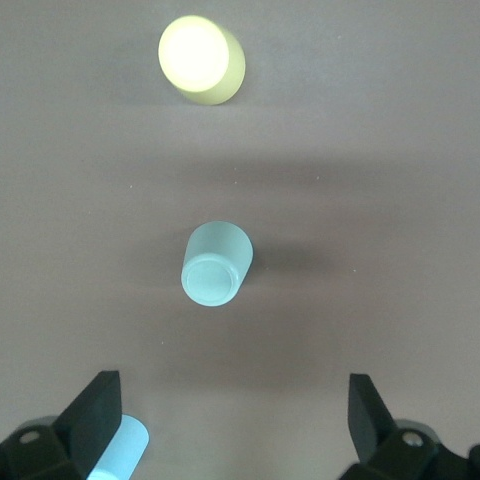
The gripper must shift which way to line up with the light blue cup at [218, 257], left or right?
Left.
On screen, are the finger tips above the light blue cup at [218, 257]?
No.
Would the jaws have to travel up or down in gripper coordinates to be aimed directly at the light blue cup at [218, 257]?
Up.
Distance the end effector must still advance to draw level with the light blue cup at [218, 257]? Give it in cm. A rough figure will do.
About 21 cm.
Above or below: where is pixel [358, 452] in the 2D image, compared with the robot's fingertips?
Below.
